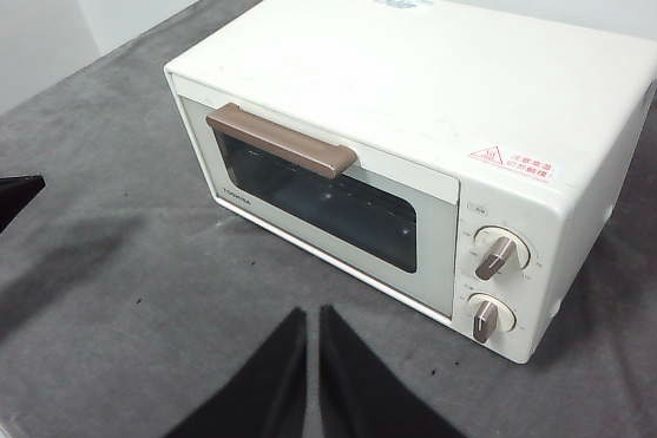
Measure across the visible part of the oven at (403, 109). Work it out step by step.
Real span: about 26.8 cm
Opposite edges: (325, 260), (459, 5)
Span in pixels = sqrt((459 - 325)^2 + (260 - 5)^2) = 288 px
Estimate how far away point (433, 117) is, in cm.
37.4
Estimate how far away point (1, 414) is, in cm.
48.0
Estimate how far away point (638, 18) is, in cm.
66.6
